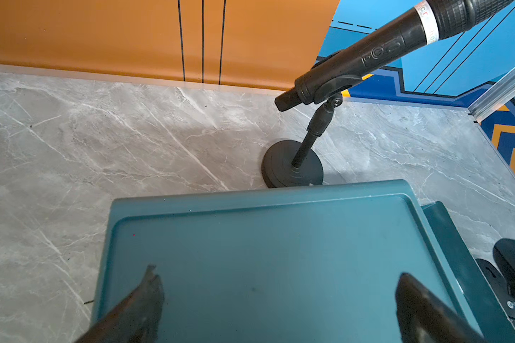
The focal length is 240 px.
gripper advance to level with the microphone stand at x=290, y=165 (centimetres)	30.5
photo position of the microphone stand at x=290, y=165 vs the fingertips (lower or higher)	higher
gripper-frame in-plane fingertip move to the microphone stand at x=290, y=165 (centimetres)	right: 1.5, down: 12.3
